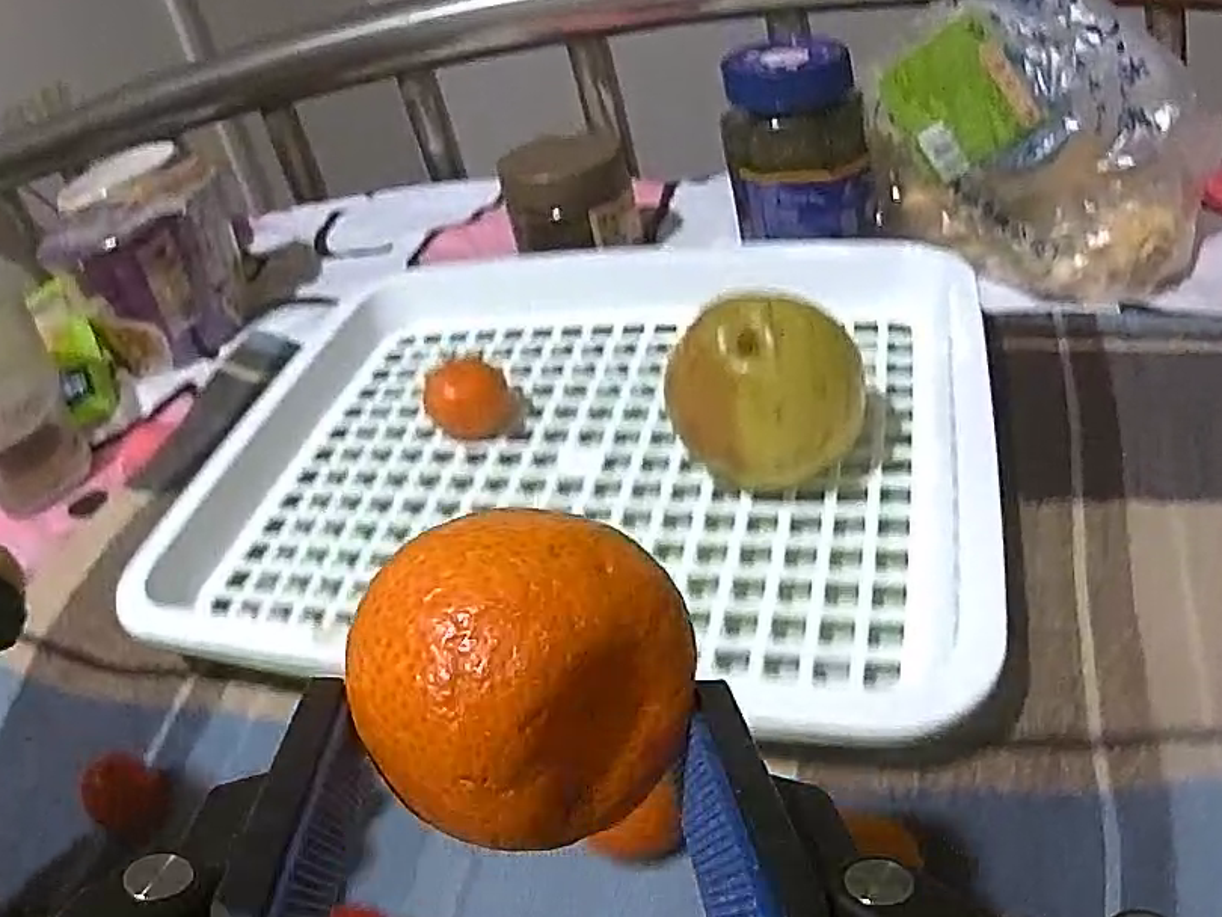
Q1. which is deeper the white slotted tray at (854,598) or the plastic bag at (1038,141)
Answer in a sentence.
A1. Of the white slotted tray at (854,598) and the plastic bag at (1038,141), the one farther from the camera is the plastic bag.

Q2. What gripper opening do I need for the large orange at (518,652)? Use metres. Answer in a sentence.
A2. The real-world width of the large orange at (518,652) is close to 0.04 metres.

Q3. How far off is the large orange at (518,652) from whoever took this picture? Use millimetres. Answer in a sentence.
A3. The distance from the camera to the large orange at (518,652) is 98 millimetres.

